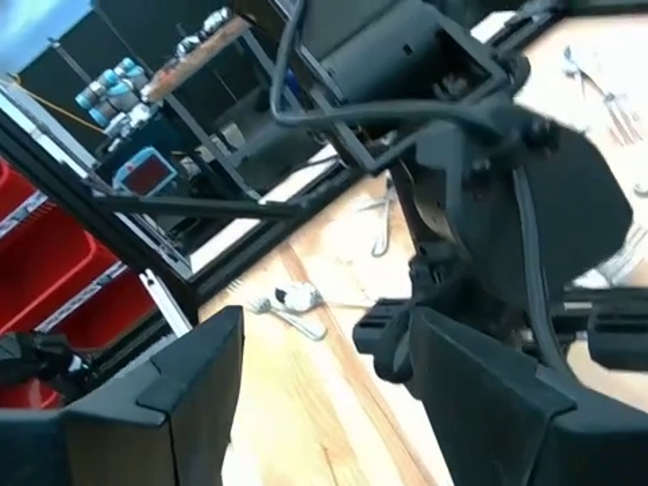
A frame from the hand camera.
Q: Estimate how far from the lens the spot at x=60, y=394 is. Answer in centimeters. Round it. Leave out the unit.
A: 68
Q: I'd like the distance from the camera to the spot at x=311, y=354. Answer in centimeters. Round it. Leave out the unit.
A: 48
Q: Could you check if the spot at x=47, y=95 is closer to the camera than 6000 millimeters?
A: Yes
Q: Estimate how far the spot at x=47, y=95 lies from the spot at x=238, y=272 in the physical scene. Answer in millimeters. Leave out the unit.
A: 3943
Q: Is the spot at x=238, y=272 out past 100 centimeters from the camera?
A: No
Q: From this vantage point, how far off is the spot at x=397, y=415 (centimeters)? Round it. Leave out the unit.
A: 38
